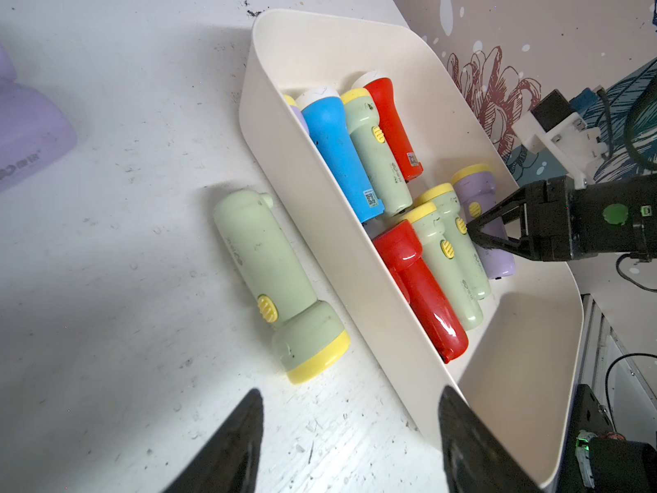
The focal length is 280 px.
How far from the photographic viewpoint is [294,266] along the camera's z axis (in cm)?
18.5

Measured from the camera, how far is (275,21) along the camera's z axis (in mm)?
201

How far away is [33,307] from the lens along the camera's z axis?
0.150m

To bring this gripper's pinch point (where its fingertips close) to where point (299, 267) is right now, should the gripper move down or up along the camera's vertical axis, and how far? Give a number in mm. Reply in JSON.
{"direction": "up", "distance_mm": 36}

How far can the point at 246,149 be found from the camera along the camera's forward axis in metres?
0.240

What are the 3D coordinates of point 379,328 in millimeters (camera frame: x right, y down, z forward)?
(37, 55, 199)

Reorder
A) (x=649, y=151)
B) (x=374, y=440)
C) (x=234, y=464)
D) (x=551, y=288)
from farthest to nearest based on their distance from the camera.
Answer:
1. (x=649, y=151)
2. (x=551, y=288)
3. (x=374, y=440)
4. (x=234, y=464)

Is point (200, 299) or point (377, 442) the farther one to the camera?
point (377, 442)

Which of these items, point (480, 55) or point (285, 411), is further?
point (480, 55)

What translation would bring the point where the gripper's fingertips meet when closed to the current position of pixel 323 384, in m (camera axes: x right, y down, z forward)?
(-0.011, 0.045, 0.108)

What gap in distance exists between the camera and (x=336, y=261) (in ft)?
0.673

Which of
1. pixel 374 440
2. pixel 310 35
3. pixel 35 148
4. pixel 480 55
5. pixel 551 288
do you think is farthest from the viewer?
pixel 480 55

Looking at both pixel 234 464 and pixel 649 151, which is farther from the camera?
pixel 649 151

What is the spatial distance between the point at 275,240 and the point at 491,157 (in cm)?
28.1

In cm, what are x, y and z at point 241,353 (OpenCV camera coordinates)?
(-5.6, 6.5, 18.7)

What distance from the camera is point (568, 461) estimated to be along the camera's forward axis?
0.980 feet

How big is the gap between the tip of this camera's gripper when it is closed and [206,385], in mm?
114

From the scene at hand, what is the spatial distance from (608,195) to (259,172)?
284 mm

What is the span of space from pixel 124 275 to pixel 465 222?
12.42 inches

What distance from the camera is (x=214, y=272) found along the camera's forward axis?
0.195 m

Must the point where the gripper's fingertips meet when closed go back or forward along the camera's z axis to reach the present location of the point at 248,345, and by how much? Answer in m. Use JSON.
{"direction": "forward", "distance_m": 0.094}

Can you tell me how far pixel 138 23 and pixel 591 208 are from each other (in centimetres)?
39.4

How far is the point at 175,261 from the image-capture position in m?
0.186

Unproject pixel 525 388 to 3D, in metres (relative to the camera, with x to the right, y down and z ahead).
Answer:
(0.184, 0.124, 0.247)

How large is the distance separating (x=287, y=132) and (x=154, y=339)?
141 mm

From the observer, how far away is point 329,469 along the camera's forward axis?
18.8 centimetres

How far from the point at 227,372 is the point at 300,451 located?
0.222 ft
